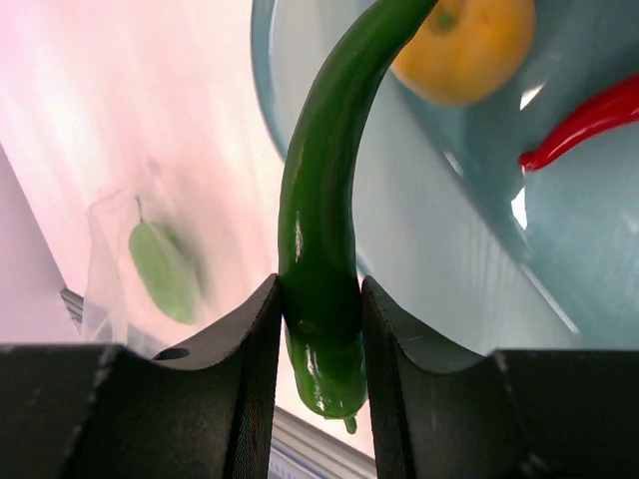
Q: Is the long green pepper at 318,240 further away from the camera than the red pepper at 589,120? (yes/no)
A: no
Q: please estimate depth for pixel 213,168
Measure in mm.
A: 366 mm
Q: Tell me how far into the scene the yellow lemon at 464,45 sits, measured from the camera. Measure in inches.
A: 6.1 in
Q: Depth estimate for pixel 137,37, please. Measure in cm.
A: 35.1 cm
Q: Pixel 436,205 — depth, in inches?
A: 9.9 in
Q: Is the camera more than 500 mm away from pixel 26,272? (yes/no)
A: yes
